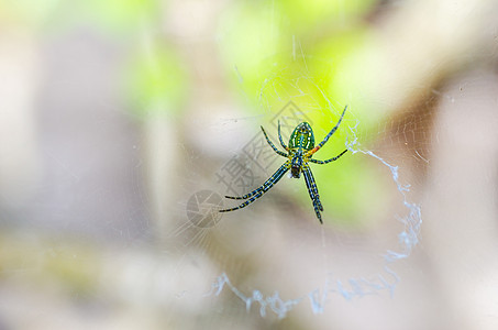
1. camera to the green and yellow spider at (295, 164) distance pls
(Unit: cm) Digits only.
7.5
2. Could you tell me how long the green and yellow spider at (295, 164) is in the real world? (Unit: cm) Digits only.
3.0
